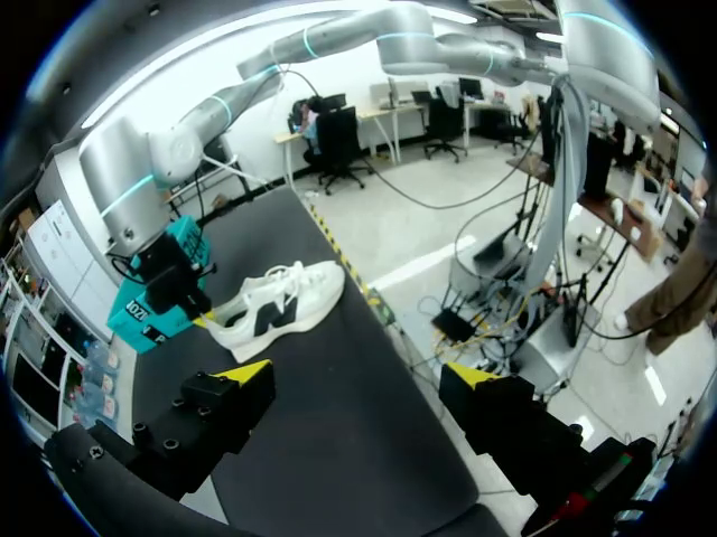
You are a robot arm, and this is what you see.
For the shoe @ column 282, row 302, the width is 11.3 centimeters.
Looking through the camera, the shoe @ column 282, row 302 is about 41.1 centimeters away.
